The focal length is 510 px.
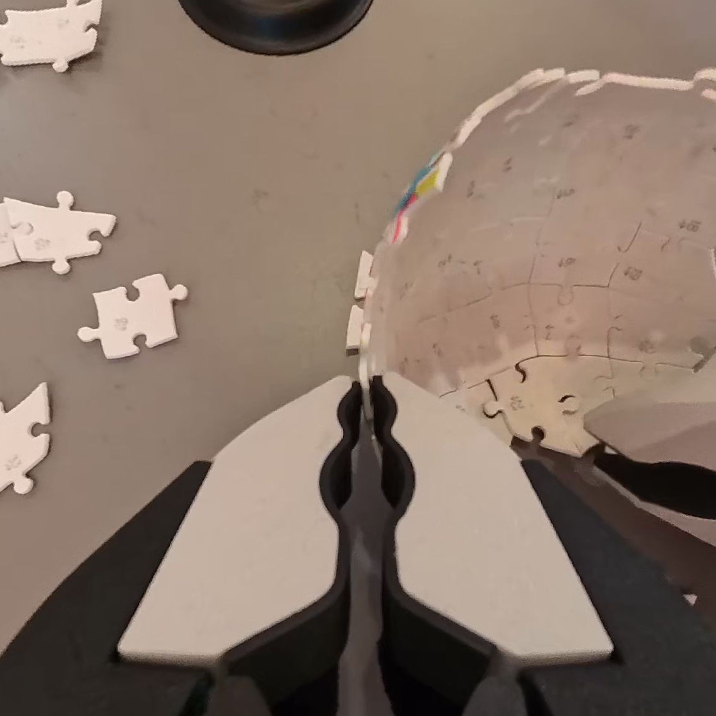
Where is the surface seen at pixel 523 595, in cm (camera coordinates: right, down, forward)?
(2.3, 3.3, 6.6)

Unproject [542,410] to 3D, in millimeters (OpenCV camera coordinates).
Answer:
(69, 20, 186)

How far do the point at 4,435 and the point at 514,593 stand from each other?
0.19 meters

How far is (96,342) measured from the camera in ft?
0.64

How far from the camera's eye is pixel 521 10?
24.8cm

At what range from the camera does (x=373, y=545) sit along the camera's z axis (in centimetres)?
17.5

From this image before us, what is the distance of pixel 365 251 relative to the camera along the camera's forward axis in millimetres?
209

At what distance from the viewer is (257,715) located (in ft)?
0.17

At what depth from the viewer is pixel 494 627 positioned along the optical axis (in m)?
0.06

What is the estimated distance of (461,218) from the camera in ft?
0.48

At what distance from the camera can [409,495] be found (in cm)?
8.6

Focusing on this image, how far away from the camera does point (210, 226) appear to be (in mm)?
212

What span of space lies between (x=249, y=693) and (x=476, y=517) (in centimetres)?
4.3

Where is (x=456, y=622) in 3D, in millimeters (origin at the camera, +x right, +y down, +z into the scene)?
(13, 35, 62)
